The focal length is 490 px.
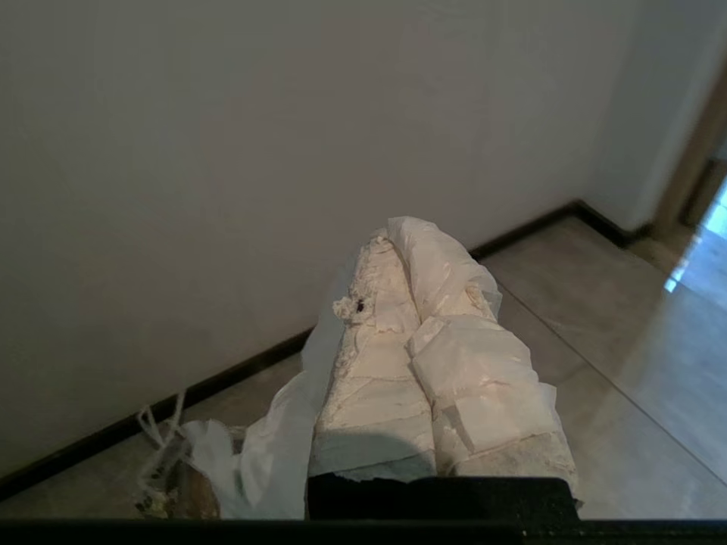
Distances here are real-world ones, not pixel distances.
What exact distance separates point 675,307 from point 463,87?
2.413ft

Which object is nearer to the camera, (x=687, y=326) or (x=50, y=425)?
(x=50, y=425)

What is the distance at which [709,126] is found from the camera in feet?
3.608

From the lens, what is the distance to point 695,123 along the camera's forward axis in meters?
1.090

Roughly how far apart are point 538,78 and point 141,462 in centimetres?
108.5

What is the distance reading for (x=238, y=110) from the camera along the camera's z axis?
2.296 ft

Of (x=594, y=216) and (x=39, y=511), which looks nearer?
(x=39, y=511)

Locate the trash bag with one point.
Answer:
(279,446)

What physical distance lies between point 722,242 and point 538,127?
2.147ft

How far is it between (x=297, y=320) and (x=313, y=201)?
0.288m

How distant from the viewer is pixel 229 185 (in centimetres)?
76.4

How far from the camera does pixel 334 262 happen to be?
0.985 metres

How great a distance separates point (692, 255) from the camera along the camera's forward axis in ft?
4.136

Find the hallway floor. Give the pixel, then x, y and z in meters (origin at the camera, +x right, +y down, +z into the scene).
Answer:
[642, 356], at (0.602, 0.182, 1.044)

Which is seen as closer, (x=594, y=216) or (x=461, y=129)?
(x=461, y=129)

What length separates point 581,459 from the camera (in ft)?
2.919

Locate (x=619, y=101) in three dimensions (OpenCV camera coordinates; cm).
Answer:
(60.5, -40.4, 114.9)

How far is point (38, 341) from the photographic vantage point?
74.9cm

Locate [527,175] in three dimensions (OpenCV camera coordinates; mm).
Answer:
(392, -232, 1171)
